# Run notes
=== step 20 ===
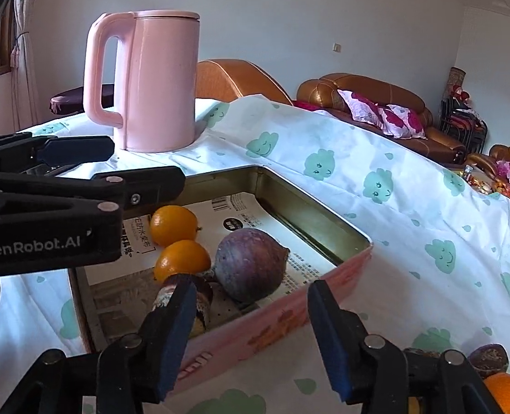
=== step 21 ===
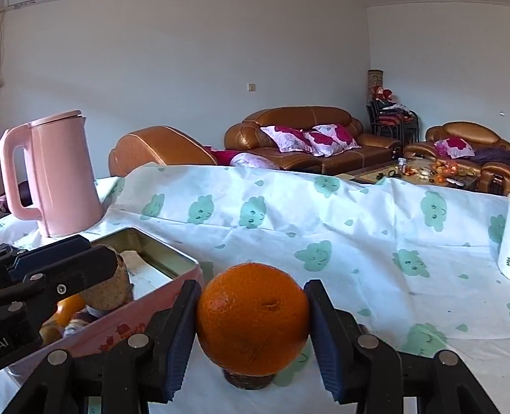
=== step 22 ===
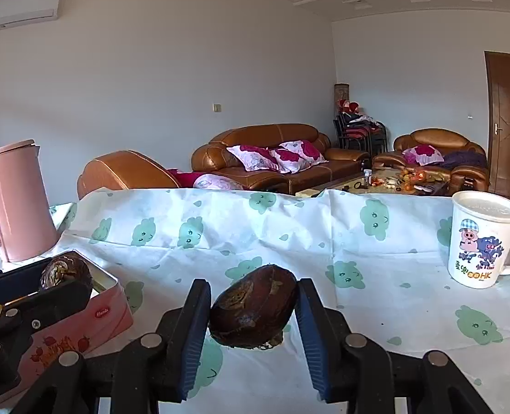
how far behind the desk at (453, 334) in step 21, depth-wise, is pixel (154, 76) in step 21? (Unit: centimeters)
207.7
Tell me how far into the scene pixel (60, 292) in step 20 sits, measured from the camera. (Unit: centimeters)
16.6
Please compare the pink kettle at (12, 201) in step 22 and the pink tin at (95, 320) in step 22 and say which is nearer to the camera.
pink tin
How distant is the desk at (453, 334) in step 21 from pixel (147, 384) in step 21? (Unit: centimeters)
25.3
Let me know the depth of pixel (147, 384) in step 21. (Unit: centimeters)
6.0
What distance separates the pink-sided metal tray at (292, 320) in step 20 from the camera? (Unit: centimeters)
16.3
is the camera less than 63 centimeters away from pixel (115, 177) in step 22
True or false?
False
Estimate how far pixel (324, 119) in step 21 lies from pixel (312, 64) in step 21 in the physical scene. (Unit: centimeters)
81.9
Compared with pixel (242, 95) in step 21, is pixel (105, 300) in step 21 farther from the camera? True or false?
False
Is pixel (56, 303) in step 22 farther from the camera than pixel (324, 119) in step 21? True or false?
False
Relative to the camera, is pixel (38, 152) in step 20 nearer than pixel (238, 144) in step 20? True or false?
True
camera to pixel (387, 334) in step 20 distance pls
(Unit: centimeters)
17.8
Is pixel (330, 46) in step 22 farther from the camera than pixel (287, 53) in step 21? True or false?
True
